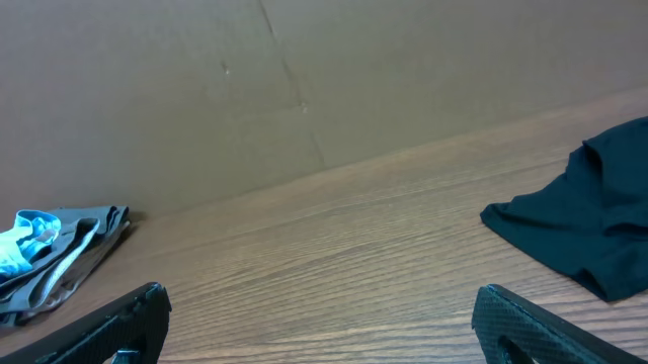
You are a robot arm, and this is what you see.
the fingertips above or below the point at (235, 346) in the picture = Above
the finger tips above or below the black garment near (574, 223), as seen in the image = Below
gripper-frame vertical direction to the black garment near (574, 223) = Down
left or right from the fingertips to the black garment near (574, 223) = Right
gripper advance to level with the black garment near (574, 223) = 19.7cm
